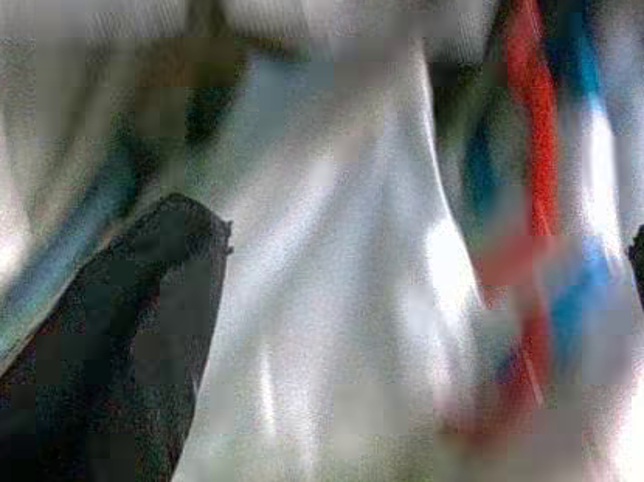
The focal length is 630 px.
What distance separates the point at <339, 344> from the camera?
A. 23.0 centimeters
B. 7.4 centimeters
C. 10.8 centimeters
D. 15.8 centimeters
D
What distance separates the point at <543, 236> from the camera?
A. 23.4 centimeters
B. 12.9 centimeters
B
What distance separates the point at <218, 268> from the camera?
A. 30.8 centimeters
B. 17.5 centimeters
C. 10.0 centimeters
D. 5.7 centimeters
C
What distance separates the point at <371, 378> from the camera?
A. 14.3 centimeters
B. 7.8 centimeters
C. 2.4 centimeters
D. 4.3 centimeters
A
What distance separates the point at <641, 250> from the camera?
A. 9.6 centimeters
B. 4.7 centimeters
A
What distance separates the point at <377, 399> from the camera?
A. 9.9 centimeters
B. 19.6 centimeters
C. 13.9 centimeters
C
